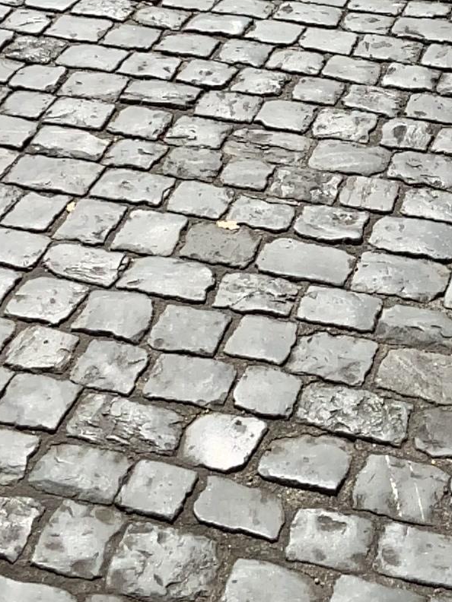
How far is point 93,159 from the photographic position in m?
2.72

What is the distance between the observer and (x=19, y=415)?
215 cm

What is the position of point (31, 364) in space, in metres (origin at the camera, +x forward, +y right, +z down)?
(2.24, -0.35, 0.11)

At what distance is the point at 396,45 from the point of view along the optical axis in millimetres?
3066

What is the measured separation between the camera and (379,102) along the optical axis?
9.39ft

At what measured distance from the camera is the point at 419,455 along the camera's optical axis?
204 cm

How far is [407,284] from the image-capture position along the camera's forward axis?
2365 millimetres

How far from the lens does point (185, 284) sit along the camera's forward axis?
2390 mm

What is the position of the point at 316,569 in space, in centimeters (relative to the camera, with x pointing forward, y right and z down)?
(189, 14, 40)

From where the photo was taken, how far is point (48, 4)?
130 inches

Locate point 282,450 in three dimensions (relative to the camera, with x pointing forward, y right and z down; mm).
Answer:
(2072, 96, 248)

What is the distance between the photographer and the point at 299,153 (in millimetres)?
2714
